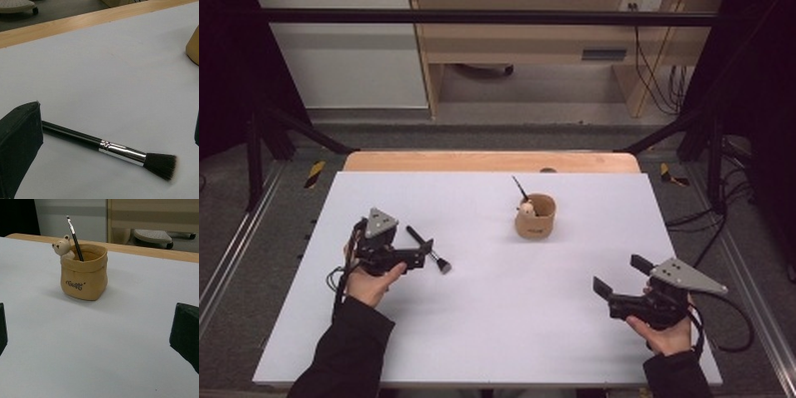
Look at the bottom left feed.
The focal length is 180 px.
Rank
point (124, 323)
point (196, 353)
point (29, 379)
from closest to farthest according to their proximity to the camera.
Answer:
1. point (196, 353)
2. point (29, 379)
3. point (124, 323)

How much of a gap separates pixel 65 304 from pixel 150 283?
0.16 metres

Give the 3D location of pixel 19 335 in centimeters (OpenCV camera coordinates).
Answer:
(-11.9, 5.5, 25.5)

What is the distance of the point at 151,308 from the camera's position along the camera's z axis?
29.7 cm

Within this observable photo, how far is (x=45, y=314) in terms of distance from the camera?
29.0 centimetres

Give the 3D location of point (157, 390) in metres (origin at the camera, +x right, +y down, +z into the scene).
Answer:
(0.059, 0.095, 0.198)

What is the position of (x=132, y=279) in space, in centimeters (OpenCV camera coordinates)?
(6.2, -3.6, 36.4)

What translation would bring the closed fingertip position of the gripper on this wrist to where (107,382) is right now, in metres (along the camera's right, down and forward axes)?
(0.017, 0.087, 0.090)

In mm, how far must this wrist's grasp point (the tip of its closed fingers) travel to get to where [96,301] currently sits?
202

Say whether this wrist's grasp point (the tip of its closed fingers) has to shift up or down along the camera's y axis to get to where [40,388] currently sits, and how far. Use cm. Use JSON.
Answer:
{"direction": "down", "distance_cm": 9.5}

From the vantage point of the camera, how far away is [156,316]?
28.4cm

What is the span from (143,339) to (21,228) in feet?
5.30

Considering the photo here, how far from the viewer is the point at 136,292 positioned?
0.33 metres

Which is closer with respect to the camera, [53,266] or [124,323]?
[124,323]

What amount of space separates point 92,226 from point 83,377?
60.25 inches

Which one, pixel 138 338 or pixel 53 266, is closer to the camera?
pixel 138 338

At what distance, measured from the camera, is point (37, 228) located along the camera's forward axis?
5.199ft

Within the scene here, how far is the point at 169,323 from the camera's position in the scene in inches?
10.73

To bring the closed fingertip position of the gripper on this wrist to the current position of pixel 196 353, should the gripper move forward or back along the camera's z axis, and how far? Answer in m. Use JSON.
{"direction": "back", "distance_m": 0.029}

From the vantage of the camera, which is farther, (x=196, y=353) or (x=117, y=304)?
(x=117, y=304)

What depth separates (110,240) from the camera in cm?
159.2

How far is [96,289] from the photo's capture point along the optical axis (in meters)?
0.30

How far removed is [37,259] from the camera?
1.500ft

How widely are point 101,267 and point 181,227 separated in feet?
4.23

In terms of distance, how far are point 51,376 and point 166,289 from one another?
242 millimetres

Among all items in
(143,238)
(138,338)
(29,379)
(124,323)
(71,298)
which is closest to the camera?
(29,379)

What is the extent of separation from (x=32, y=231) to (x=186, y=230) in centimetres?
124.1
